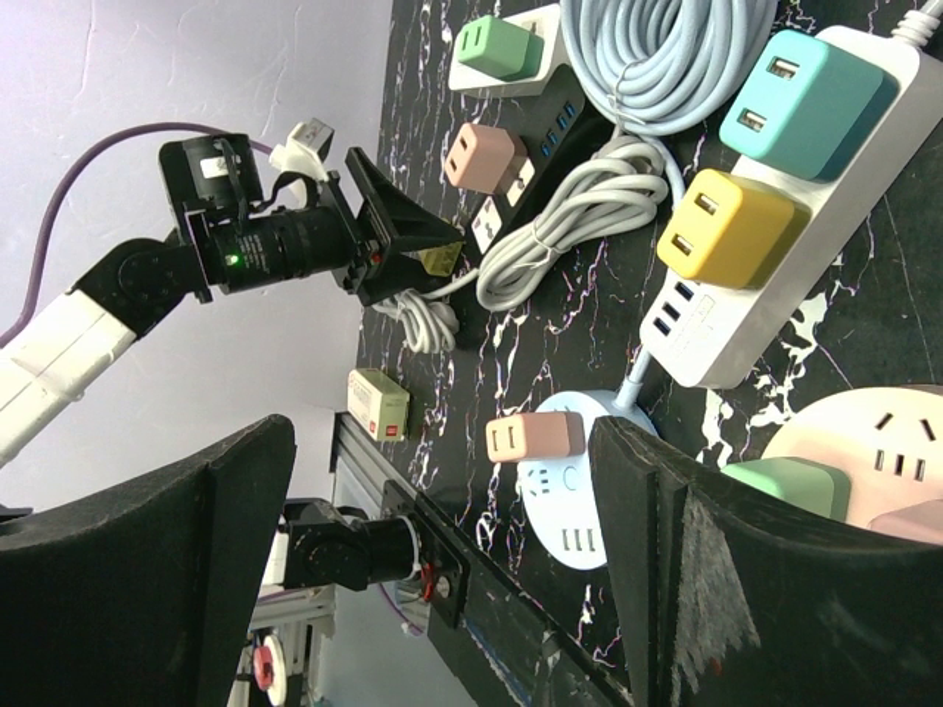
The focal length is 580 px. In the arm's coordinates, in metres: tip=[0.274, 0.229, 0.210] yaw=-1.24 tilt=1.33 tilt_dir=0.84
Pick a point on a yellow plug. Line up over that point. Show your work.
Yellow plug: pixel (734, 227)
Where the gripper would land: (813, 427)
Error right in the picture: about 0.001 m
Error up in the picture: about 0.074 m
Picture right, in the arm's axes = (cos(yaw), sin(yaw)) = (cos(-1.24), sin(-1.24)) = (0.325, -0.946)
Picture up, in the arm's axes = (-sin(yaw), cos(yaw)) = (0.946, 0.325)
Move = error right * picture right + error up * picture up = 0.001 * (0.325, -0.946) + 0.074 * (0.946, 0.325) = (0.070, 0.023) m
Goal = tip + move = (0.274, 0.229) + (0.070, 0.023) = (0.344, 0.252) m
Distance to move = sqrt(0.070^2 + 0.023^2) = 0.074 m
Lined up before the move (within 0.02 m)? 0.074 >= 0.02, so no
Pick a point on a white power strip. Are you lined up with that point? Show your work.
White power strip: pixel (705, 332)
Where the gripper would land: (813, 427)
Error right in the picture: about -0.047 m
Error up in the picture: about 0.045 m
Picture right, in the arm's axes = (cos(yaw), sin(yaw)) = (cos(-1.24), sin(-1.24)) = (0.325, -0.946)
Picture up, in the arm's axes = (-sin(yaw), cos(yaw)) = (0.946, 0.325)
Move = error right * picture right + error up * picture up = -0.047 * (0.325, -0.946) + 0.045 * (0.946, 0.325) = (0.027, 0.059) m
Goal = tip + move = (0.274, 0.229) + (0.027, 0.059) = (0.301, 0.288) m
Distance to move = sqrt(0.027^2 + 0.059^2) = 0.065 m
Lined up (within 0.02 m)? 0.065 >= 0.02, so no
